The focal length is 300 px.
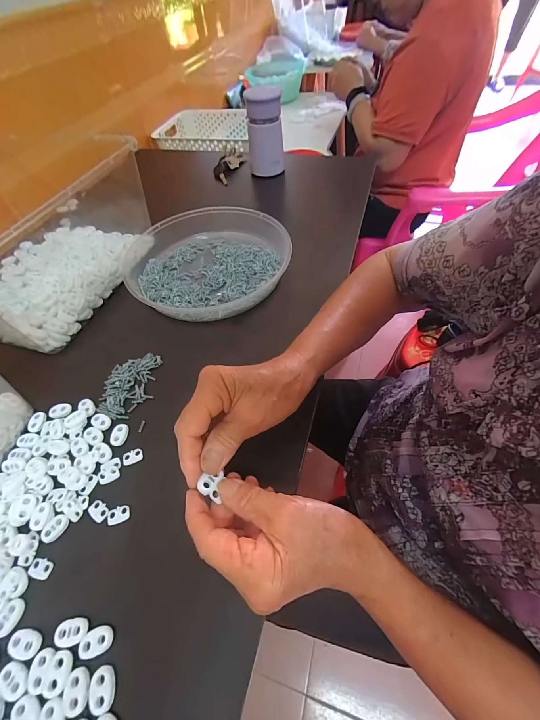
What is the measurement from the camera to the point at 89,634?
0.702ft

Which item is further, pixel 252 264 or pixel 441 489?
pixel 252 264

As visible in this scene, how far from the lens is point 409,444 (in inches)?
12.00

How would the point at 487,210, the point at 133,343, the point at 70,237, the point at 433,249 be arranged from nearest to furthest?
the point at 487,210 < the point at 433,249 < the point at 133,343 < the point at 70,237

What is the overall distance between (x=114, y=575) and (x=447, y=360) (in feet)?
1.128

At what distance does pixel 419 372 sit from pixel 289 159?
20.55 inches

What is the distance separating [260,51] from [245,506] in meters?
1.969

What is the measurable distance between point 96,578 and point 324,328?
0.279 metres

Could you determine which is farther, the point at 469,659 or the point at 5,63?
the point at 5,63

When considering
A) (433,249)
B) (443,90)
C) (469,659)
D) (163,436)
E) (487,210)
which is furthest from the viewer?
(443,90)

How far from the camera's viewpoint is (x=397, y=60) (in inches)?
27.27

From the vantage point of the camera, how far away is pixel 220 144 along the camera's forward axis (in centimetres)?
78.4

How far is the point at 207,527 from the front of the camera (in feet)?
0.628

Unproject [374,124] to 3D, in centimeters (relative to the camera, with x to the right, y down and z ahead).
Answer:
(26.0, -58.7, 74.4)

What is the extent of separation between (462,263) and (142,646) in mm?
383

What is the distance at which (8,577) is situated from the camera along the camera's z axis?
0.773 feet

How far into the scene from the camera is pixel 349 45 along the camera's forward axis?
162.0 centimetres

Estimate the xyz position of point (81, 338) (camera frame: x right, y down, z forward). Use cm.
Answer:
(-24.8, -2.9, 39.3)

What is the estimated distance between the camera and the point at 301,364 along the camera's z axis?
9.38 inches

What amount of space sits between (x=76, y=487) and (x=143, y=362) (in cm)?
14.4

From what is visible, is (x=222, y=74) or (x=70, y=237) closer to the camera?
(x=70, y=237)

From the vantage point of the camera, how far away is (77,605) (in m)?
0.227

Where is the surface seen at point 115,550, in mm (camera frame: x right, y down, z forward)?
(-129, 159, 249)
